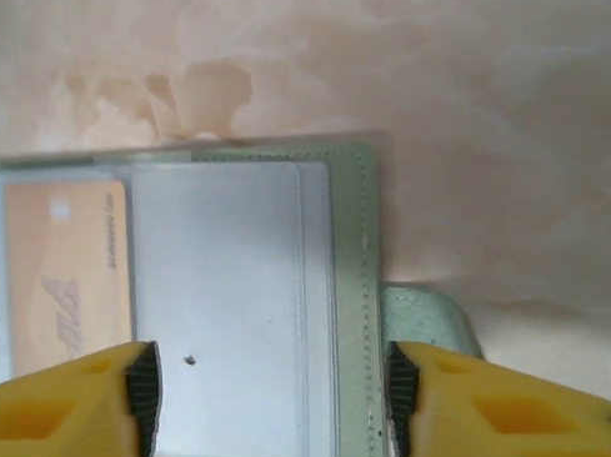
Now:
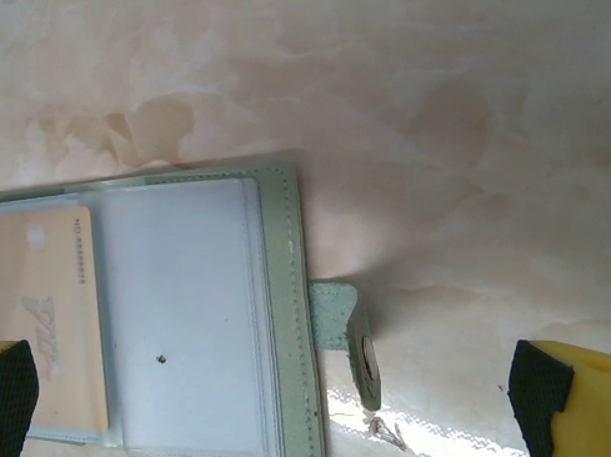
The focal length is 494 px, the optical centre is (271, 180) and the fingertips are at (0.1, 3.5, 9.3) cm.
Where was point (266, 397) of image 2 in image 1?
[313, 410]
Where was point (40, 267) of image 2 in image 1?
[64, 247]
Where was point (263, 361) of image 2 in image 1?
[312, 370]
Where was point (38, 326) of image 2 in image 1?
[59, 311]
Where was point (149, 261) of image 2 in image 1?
[191, 250]
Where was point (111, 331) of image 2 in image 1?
[139, 324]
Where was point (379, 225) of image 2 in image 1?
[471, 226]
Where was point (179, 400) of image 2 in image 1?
[208, 406]
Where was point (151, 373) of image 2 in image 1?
[177, 375]
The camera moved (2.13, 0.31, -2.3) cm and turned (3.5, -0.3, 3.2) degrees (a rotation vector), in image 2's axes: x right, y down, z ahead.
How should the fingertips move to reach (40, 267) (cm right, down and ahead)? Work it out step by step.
In image 1: (64, 247)
Lens distortion: small
Without the rotation = (64, 247) rotated by (-3.5, 0.3, -3.2) degrees = (70, 289)
Disparity in x = 70 - 40 = 30 px
Pixels from centre = 70 - 271 = -201 px
Depth = (focal length · move right - pixels from centre · move ahead) / disparity = (494 · 2.13 - (-201) · (-2.3)) / 30 = (1052.22 - 462.3) / 30 = 589.92 / 30 = 19.7 cm
Right of the camera = (x - centre x) · depth / focal length = (40 - 271) · 19.7 / 494 = -9.2 cm
Down from the camera = (y - centre y) · depth / focal length = (267 - 180) · 19.7 / 494 = 3.5 cm
Offset = (right, down, depth) - fingertips = (-9.2, 3.5, 19.7) - (0.1, 3.5, 9.3) = (-9.3, 0.0, 10.4) cm
Is that point where the fingertips would close? no
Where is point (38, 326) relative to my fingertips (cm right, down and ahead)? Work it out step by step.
In image 1: (59, 311)
Lens distortion: small
Without the rotation = (59, 311) rotated by (-3.5, 0.3, -3.2) degrees = (67, 355)
Disparity in x = 67 - 38 = 29 px
Pixels from centre = 67 - 271 = -204 px
Depth = (focal length · move right - pixels from centre · move ahead) / disparity = (494 · 2.13 - (-204) · (-2.3)) / 29 = (1052.22 - 469.2) / 29 = 583.02 / 29 = 20.1 cm
Right of the camera ≈ -9.6 cm
Down from the camera ≈ 6.0 cm
Offset = (right, down, depth) - fingertips = (-9.6, 6.0, 20.1) - (0.1, 3.5, 9.3) = (-9.7, 2.5, 10.8) cm
Is that point where the fingertips would close? no
